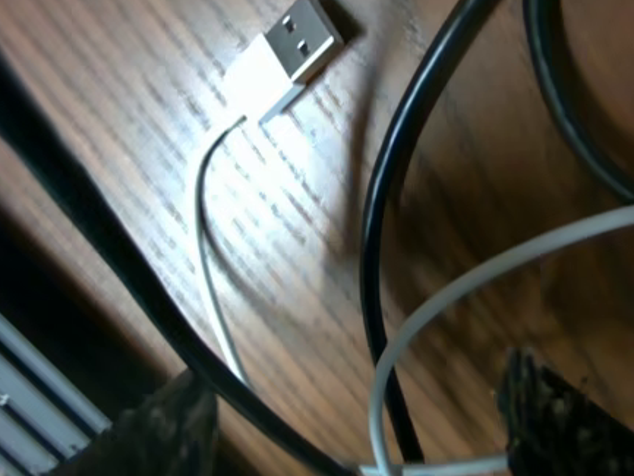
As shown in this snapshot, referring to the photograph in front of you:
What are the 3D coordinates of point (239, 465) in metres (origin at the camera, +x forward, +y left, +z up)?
(0.164, 0.026, -0.077)

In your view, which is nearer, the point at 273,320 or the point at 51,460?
the point at 273,320

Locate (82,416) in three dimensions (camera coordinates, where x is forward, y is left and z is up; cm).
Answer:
(14.7, 7.0, -5.4)

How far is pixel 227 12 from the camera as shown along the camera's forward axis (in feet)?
0.340

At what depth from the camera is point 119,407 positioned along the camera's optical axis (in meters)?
0.150

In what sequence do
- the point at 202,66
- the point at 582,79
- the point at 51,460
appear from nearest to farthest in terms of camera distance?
1. the point at 582,79
2. the point at 202,66
3. the point at 51,460

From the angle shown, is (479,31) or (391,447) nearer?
(479,31)

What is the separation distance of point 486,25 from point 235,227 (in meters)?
0.076

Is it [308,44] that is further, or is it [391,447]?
[391,447]

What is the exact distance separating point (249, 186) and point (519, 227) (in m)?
0.065

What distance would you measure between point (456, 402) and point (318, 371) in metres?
0.039

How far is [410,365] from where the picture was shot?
128 mm

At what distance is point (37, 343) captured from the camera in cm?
14.1

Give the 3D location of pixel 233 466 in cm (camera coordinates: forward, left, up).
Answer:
(16.4, 2.8, -7.8)

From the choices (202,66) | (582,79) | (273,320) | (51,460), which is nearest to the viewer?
(582,79)

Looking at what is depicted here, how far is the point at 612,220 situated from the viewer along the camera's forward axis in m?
0.098

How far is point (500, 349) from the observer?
11.9cm

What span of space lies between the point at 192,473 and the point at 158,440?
1.8cm

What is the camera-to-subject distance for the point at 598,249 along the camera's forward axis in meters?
0.102

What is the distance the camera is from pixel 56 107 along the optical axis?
0.411ft

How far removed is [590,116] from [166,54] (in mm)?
94

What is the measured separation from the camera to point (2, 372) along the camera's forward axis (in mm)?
145

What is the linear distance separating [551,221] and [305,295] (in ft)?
0.209
